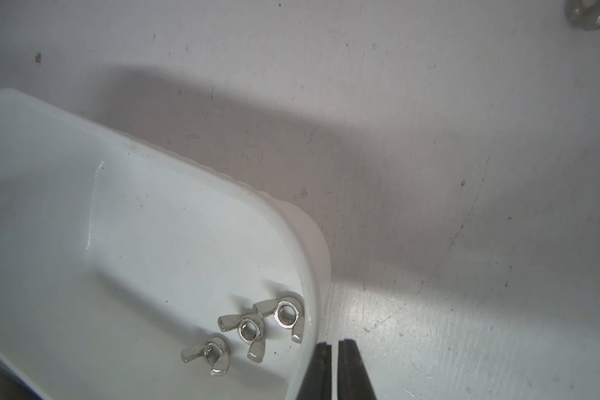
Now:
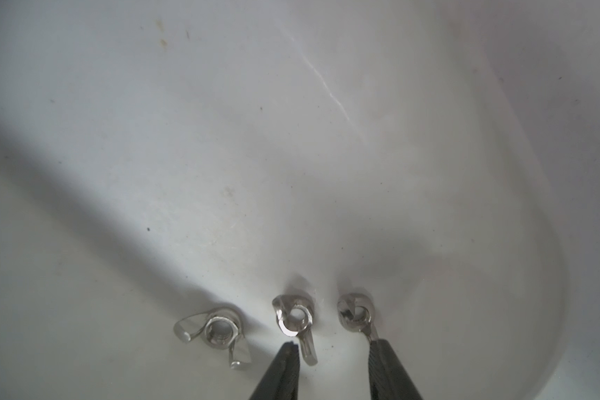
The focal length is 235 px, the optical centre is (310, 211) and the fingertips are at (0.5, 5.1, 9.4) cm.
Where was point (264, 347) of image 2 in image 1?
[241, 358]
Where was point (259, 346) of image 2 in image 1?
[237, 358]
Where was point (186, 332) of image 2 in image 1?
[184, 355]
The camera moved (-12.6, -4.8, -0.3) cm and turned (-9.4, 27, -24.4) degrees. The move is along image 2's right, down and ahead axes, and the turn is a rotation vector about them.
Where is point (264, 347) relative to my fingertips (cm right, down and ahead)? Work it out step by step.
In image 1: (241, 358)
Lens distortion: small
With the camera's turn undone = (241, 358) rotated by (9.4, -27, 24.4) degrees = (34, 274)
Shift in x = 34 − 264 = -230 px
Pixels from centre = 34 − 310 = -276 px
Depth = (focal length × move right − pixels from centre × move ahead) ÷ shift = (235 × (-12.6) − (-276) × (-0.3)) ÷ (-230) = (-2961 − 82.8) ÷ (-230) = -3043.8 ÷ (-230) = 13.2 cm
Right of the camera ≈ -2.6 cm
Down from the camera ≈ 7.1 cm
From the fingertips = (right, down, depth) − fingertips = (-2.6, 7.1, 13.2) − (0.5, 5.1, 9.4) = (-3.1, 2.0, 3.8) cm
Is that point where the fingertips would close? no
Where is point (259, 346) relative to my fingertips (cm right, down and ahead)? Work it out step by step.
In image 1: (237, 358)
Lens distortion: small
With the camera's turn undone = (237, 358) rotated by (9.4, -27, 24.4) degrees = (27, 273)
Shift in x = 27 − 259 = -232 px
Pixels from centre = 27 − 310 = -283 px
Depth = (focal length × move right − pixels from centre × move ahead) ÷ shift = (235 × (-12.6) − (-283) × (-0.3)) ÷ (-232) = (-2961 − 84.9) ÷ (-232) = -3045.9 ÷ (-232) = 13.1 cm
Right of the camera ≈ -2.9 cm
Down from the camera ≈ 7.0 cm
From the fingertips = (right, down, depth) − fingertips = (-2.9, 7.0, 13.1) − (0.5, 5.1, 9.4) = (-3.4, 1.9, 3.7) cm
Is that point where the fingertips would close? no
